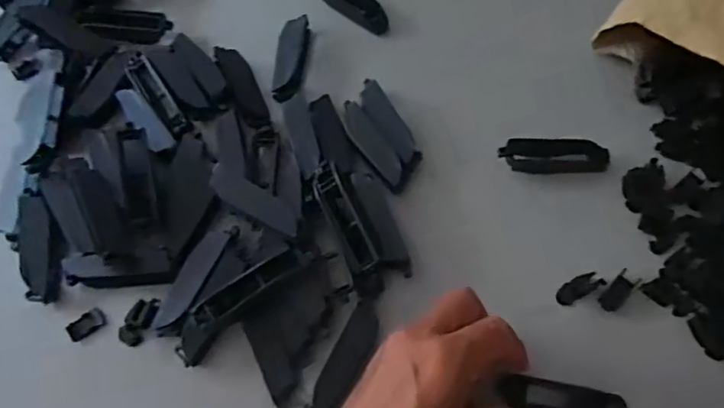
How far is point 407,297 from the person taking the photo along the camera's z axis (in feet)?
1.127

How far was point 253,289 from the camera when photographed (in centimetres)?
32.4

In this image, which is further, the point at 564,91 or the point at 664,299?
the point at 564,91

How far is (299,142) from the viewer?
0.379m

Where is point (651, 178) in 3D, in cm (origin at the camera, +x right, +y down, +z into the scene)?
(19.2, -1.7, 37.4)

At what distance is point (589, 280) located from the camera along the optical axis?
34.6 cm

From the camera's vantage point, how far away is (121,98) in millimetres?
394

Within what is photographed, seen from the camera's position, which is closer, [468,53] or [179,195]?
[179,195]

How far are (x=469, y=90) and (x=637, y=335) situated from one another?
0.207 metres

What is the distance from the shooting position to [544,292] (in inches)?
13.81

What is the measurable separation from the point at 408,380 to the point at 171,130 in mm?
235

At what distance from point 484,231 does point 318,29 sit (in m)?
0.204

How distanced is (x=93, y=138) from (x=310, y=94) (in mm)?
148

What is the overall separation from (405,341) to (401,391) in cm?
2.3

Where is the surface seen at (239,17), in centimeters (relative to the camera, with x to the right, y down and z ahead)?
(-9.4, -14.4, 43.4)

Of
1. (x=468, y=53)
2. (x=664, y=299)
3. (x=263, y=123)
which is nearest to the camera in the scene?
(x=664, y=299)

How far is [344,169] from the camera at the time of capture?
36.9 centimetres

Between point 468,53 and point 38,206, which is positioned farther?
point 468,53

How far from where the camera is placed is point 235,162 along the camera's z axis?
1.195ft

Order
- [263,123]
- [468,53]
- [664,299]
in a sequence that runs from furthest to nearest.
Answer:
[468,53]
[263,123]
[664,299]

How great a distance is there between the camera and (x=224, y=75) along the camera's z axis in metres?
0.405

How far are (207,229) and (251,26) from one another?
169 millimetres

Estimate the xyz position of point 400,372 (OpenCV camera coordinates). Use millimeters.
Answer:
(18, 78, 259)
